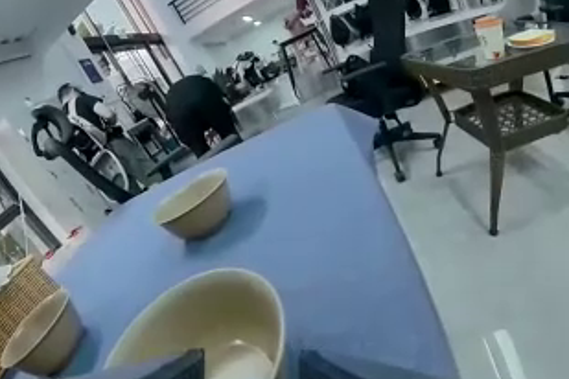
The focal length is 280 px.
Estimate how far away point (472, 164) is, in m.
1.27
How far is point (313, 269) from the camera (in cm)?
20.9
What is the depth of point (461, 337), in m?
0.72
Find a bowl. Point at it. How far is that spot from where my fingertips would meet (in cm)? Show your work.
Where the fingertips would meet: at (235, 352), depth ~ 10.7 cm
Bowl: at (194, 212), depth ~ 31.0 cm
Forward = object depth - fingertip depth = 31.0 - 10.7 = 20.3 cm
Right of the fingertips ~ -5.9 cm
Down from the fingertips ~ -6.4 cm
Distance = sqrt(forward**2 + right**2 + down**2) = sqrt(20.3**2 + (-5.9)**2 + (-6.4)**2) = 22.1 cm
